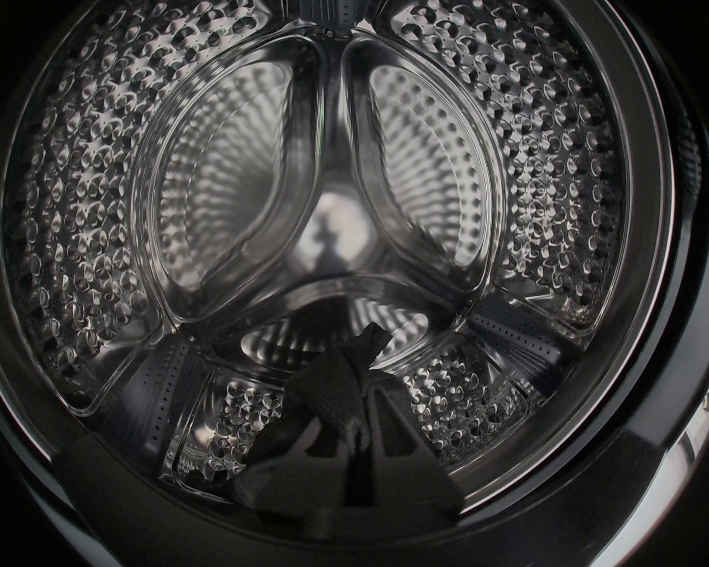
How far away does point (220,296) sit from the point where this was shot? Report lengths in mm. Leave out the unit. 205
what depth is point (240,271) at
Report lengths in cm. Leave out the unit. 19.5
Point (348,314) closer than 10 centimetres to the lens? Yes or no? No.
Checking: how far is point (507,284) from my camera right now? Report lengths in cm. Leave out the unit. 23.5
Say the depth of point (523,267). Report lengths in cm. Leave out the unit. 20.4
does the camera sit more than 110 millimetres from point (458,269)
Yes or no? Yes.
